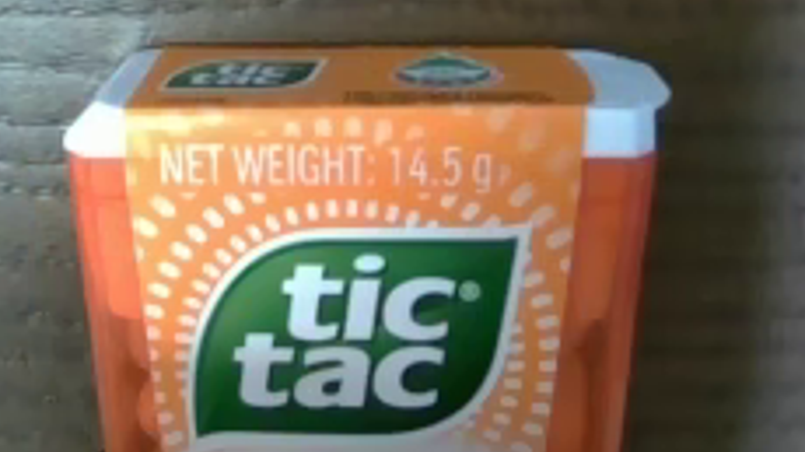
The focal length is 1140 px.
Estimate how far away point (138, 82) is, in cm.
7.5
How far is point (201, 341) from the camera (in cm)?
7.1
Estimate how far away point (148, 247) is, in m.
0.070
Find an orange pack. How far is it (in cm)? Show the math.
Location: (369, 208)
Edges: (99, 394), (624, 394)
Span in pixels = 624 - 99 = 525 px
Actual span ≈ 3.4 cm
Distance from the camera = focal length * actual span / span in pixels = 1140 * 3.4 / 525 = 7.4 cm
